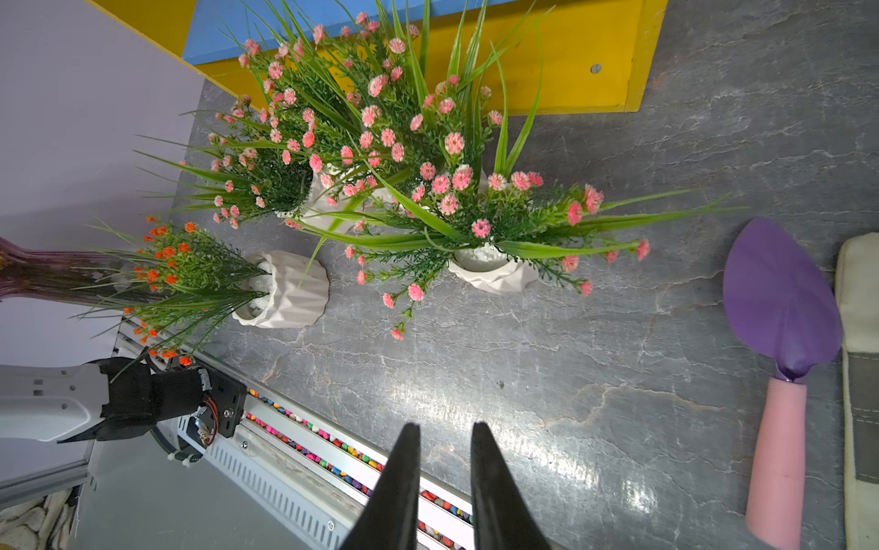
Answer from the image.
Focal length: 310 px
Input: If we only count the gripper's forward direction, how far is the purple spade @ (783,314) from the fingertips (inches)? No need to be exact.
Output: ~4 in.
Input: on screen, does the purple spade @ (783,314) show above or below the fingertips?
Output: Above.
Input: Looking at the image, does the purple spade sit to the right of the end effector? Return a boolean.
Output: True
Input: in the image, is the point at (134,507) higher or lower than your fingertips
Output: Lower.
